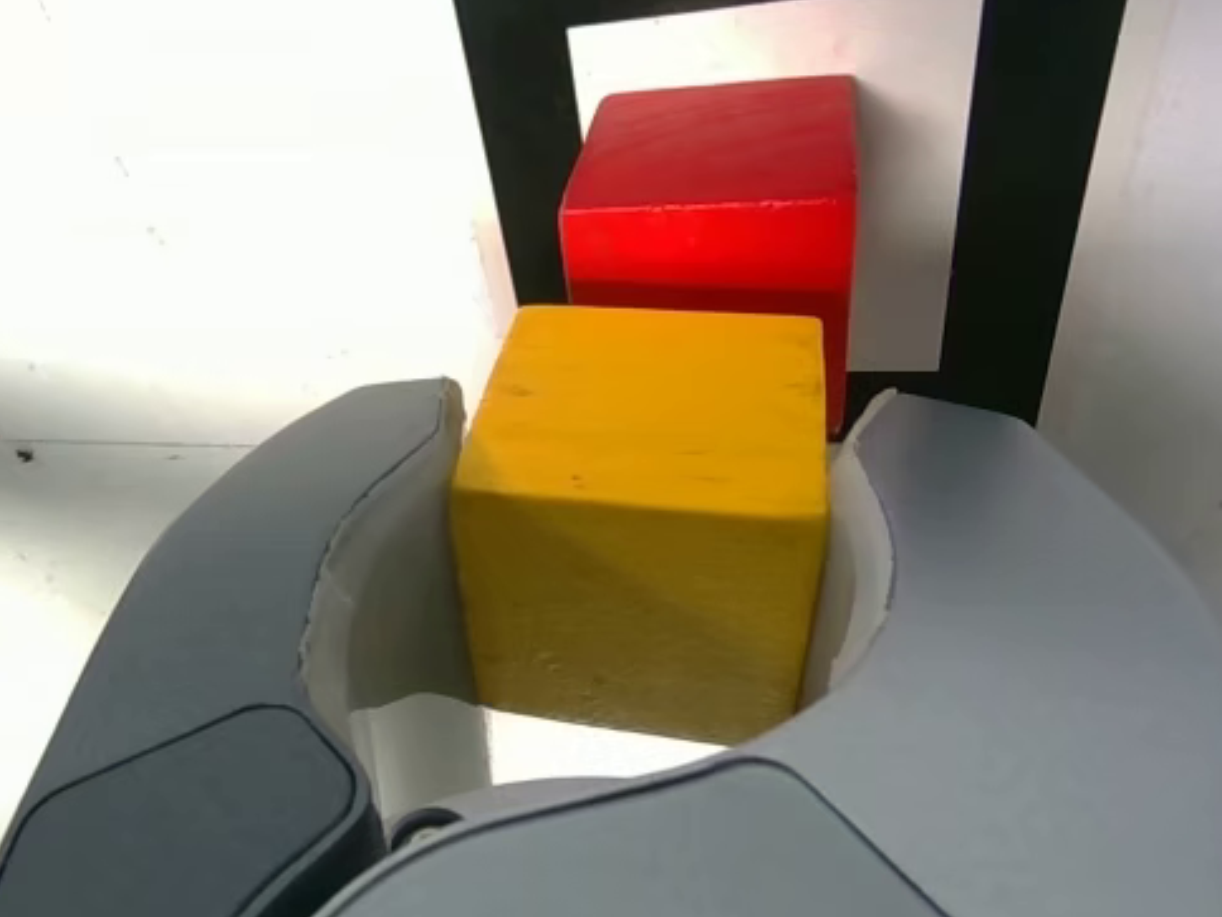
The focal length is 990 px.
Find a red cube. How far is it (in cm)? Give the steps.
Position in the image: (715, 180)
Edges: (562, 232), (854, 255)
Size in pixels = sqrt((854 - 562)^2 + (255 - 232)^2) = 293 px
True size ≈ 3.9 cm
Distance from the camera = focal length * true size / size in pixels = 990 * 3.9 / 293 = 13.2 cm
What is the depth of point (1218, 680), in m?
0.066
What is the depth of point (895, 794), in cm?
6.0
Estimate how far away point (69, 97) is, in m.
0.194
